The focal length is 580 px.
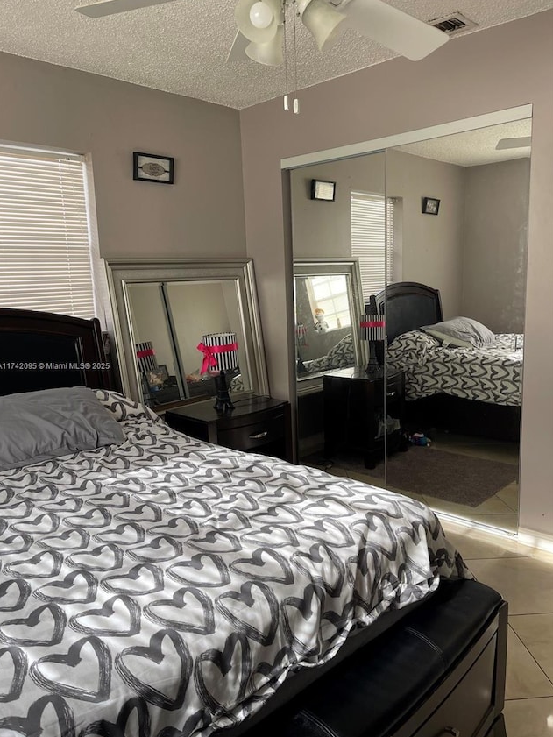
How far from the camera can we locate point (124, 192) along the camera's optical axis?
3.43 m

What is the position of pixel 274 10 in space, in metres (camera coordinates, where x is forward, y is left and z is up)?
(1.65, 0.01, 1.03)

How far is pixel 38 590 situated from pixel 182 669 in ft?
1.42

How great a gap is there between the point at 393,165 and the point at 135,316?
1.74 metres

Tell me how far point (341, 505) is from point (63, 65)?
9.09ft

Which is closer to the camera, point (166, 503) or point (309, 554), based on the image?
point (309, 554)

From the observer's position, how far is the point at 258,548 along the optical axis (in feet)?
5.03

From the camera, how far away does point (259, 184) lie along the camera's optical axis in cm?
397

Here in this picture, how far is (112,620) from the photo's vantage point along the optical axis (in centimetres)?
122

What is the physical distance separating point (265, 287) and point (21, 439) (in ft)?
6.90

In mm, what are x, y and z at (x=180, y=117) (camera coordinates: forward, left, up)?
(3649, 613, 1592)

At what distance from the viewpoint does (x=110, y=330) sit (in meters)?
3.37

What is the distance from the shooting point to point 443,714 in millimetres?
1486

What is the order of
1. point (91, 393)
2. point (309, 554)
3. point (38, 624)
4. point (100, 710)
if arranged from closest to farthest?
point (100, 710) < point (38, 624) < point (309, 554) < point (91, 393)

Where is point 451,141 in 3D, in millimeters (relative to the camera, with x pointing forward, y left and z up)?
(3038, -927, 1200)

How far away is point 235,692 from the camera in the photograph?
47.2 inches

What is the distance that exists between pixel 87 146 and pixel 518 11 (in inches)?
90.5

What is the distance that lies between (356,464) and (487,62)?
2.41 metres

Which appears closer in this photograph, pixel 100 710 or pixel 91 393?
pixel 100 710

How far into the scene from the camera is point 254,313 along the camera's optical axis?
404 centimetres

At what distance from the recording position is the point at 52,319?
307cm

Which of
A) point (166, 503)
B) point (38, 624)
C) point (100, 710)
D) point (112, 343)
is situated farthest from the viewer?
point (112, 343)

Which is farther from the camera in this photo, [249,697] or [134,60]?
[134,60]
